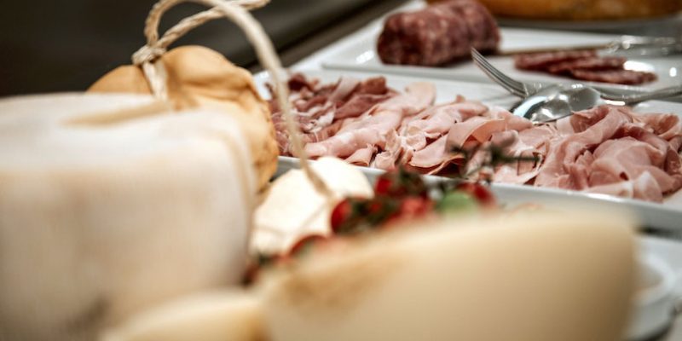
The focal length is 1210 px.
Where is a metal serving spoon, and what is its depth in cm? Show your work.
Pixel: (557, 102)
Opposite edges: (511, 112), (601, 94)
Apparent size = √((601 − 511)² + (112 − 94)²) = 92 px
True size ≈ 8.5 cm
Distance from the camera = focal length × true size ÷ apparent size = 1210 × 8.5 ÷ 92 = 111.8 cm
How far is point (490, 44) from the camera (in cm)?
136.8
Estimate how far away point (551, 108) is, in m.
1.118
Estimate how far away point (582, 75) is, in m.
1.249
